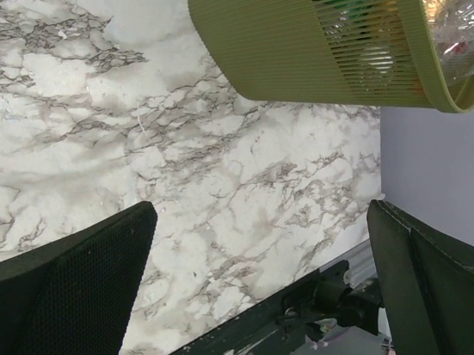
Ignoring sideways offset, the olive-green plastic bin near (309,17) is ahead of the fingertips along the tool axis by 24.9 cm.
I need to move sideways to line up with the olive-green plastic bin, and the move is 3.8 cm right.
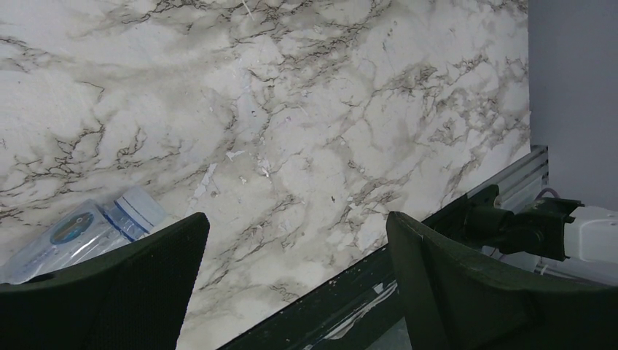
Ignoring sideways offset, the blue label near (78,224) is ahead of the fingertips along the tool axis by 2.9 cm.
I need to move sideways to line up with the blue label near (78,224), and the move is 14.6 cm left.
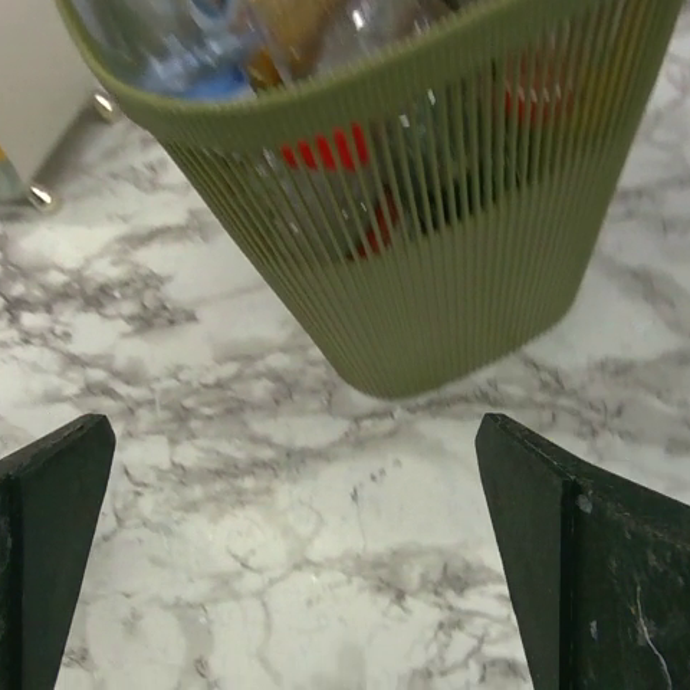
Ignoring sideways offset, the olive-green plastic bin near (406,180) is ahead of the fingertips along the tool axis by 12.1 cm.
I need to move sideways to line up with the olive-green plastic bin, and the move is 4.1 cm right.
